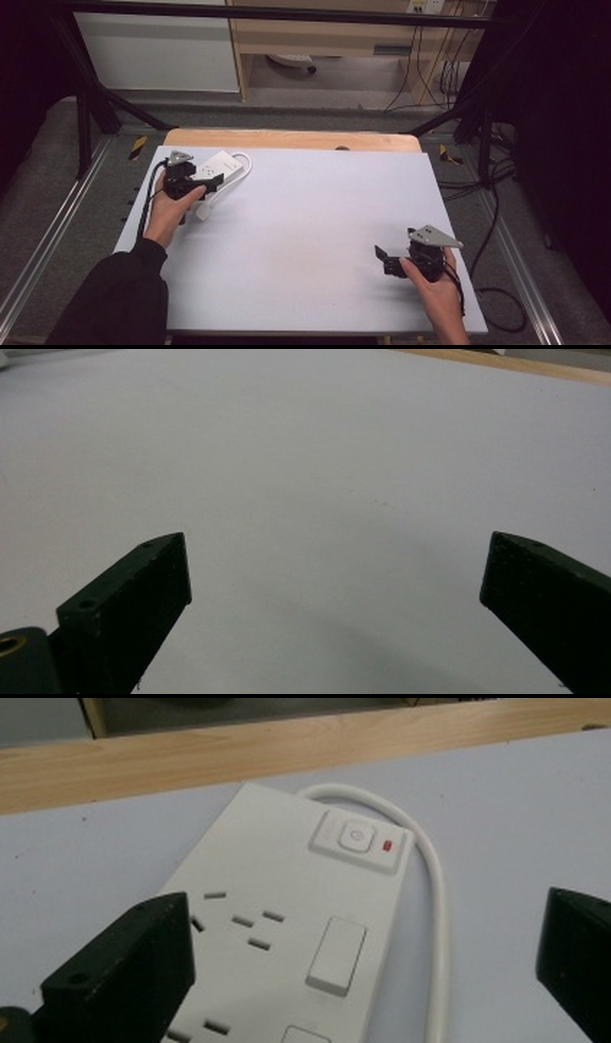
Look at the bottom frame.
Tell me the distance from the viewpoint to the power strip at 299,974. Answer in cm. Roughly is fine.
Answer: 14cm
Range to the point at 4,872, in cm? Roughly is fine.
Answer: 19cm
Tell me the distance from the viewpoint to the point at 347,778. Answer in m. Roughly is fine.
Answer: 0.26m
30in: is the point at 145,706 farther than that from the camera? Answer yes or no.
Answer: Yes
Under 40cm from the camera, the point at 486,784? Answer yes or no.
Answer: Yes
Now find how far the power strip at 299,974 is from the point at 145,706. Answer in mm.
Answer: 1585mm
